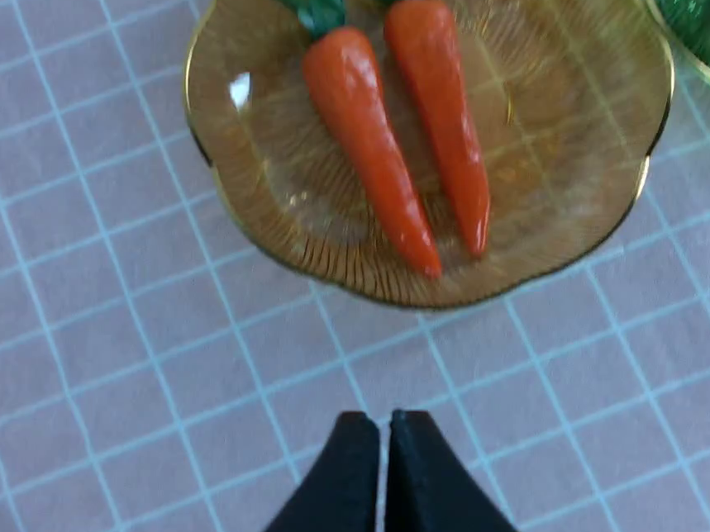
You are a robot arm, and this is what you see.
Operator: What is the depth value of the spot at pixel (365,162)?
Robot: approx. 0.39 meters
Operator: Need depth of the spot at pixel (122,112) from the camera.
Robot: approx. 0.43 meters
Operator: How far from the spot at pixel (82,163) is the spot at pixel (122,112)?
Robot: approx. 0.04 meters
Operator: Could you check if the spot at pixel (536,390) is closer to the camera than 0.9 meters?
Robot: yes
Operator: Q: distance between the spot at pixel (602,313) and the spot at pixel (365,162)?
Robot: approx. 0.15 meters
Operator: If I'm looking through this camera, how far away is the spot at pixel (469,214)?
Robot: approx. 0.40 meters
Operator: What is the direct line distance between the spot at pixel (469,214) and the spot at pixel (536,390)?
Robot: approx. 0.10 meters
